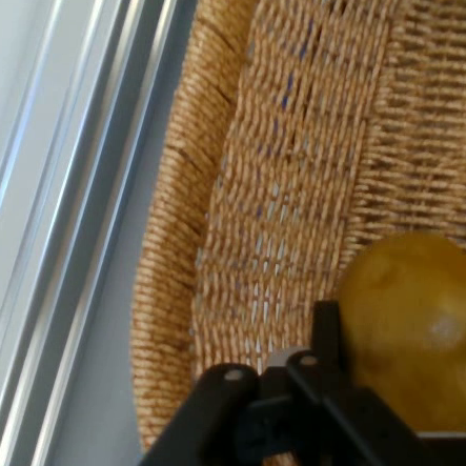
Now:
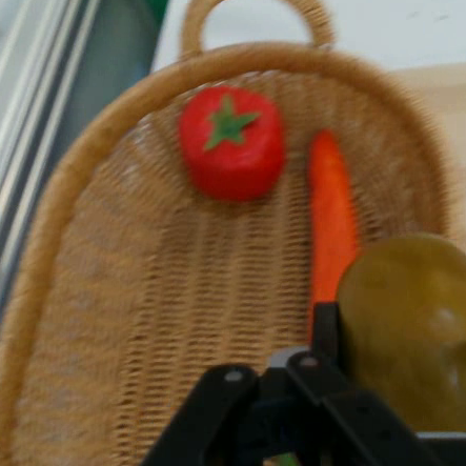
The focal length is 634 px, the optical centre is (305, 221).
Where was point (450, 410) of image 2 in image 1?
moved
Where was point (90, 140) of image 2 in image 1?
out of view
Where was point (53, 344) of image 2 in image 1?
[248, 163]
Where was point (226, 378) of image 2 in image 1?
on the gripper
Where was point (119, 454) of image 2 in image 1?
hidden
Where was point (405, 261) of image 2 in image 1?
moved
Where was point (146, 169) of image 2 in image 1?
out of view
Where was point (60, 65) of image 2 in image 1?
out of view
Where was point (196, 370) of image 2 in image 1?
out of view
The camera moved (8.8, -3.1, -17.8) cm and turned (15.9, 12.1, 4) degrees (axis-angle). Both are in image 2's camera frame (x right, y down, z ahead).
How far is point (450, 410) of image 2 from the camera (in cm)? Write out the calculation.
Same point in image 1: it moved, so can't triangulate
Estimated depth ≈ 14.7 cm
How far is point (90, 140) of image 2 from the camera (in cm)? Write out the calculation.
Same point in image 1: out of view, so can't triangulate
Estimated depth ≈ 42.1 cm
